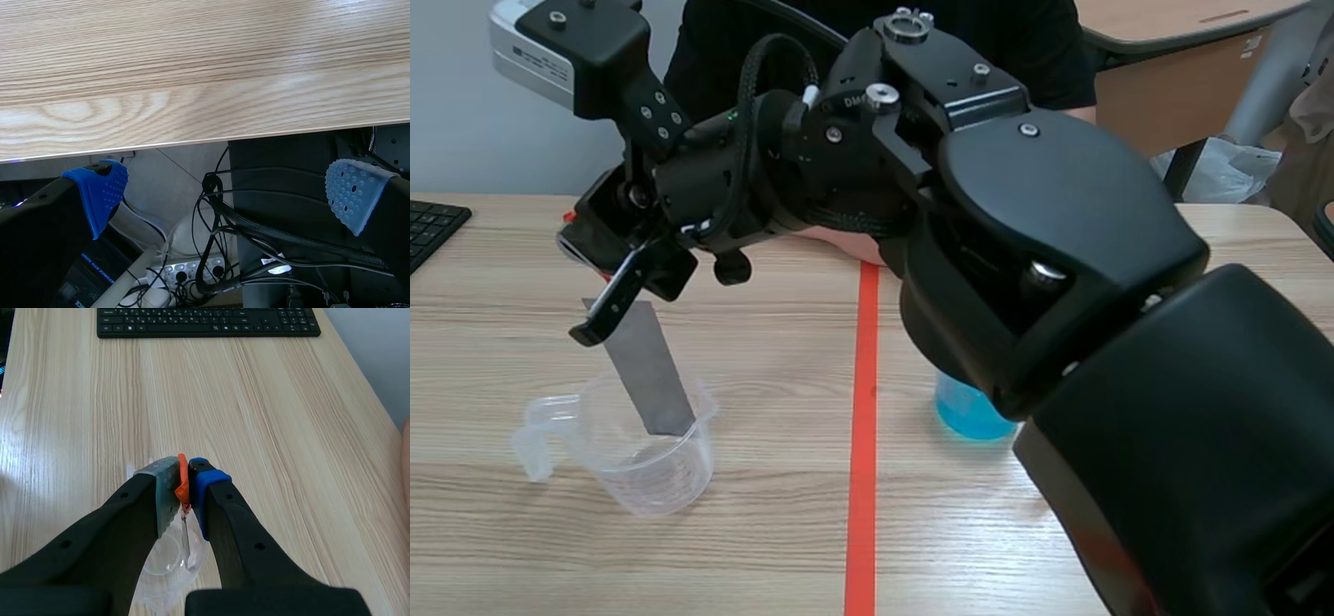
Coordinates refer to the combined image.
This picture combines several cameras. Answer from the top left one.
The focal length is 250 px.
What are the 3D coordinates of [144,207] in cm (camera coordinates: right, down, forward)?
(-23.3, 18.1, 94.1)

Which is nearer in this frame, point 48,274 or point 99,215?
point 48,274

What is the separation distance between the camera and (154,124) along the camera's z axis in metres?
0.163

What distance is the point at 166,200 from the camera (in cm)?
93.4

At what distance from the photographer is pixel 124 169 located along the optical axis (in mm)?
105

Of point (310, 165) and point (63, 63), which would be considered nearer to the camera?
point (63, 63)

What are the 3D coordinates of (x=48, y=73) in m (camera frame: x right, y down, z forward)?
(-0.108, -0.058, 0.170)

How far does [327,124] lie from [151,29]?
128 mm

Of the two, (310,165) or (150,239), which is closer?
(310,165)

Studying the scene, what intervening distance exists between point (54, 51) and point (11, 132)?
62 mm

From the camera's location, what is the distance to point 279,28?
6.23 inches

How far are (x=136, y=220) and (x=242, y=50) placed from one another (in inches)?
34.89

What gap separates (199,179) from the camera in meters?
0.924

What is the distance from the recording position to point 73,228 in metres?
0.081

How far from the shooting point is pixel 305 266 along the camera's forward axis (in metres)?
0.331

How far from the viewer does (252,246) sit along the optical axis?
394mm

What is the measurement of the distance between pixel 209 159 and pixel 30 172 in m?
0.633
